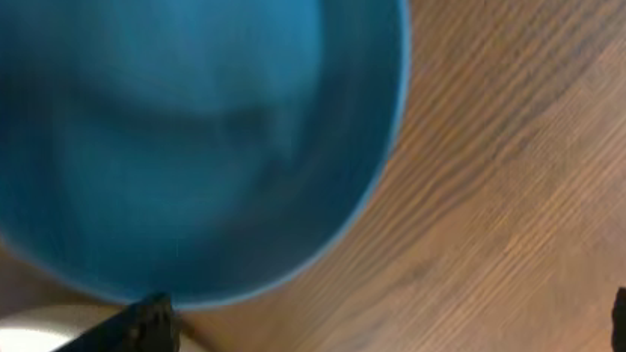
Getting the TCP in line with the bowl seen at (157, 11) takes 9.9 cm left and 3.4 cm up.
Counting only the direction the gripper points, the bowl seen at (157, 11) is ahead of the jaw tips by 14.2 cm.
